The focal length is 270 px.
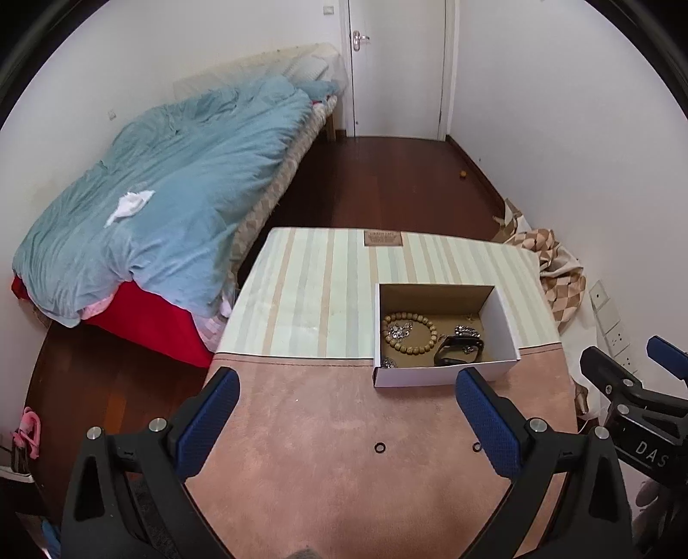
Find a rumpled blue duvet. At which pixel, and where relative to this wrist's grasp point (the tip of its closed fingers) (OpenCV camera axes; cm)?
(172,181), offset (-35.8, -26.3, 29.4)

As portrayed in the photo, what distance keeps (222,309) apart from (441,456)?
0.46m

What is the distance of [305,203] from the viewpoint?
1.42 meters

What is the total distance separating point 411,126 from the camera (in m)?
2.05

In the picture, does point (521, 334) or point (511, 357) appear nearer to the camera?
point (511, 357)

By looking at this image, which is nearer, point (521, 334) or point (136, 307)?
point (521, 334)

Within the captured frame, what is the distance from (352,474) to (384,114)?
2.52 metres

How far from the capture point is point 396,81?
1.71 metres

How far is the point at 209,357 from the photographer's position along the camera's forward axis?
1.864 feet

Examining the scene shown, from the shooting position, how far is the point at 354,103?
1.90m

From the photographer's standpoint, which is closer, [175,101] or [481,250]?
[481,250]

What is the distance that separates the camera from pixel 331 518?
0.22 metres

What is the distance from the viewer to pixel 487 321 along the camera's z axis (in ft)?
1.17

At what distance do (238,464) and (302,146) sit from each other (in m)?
1.07

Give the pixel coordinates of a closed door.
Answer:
[398,65]

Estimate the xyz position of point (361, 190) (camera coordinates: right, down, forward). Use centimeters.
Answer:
(9.2, -59.9, 148.8)

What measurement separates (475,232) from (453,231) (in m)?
0.13

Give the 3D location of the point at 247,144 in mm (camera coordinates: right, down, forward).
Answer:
(-275, -408, 615)

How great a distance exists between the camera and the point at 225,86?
1.35 meters
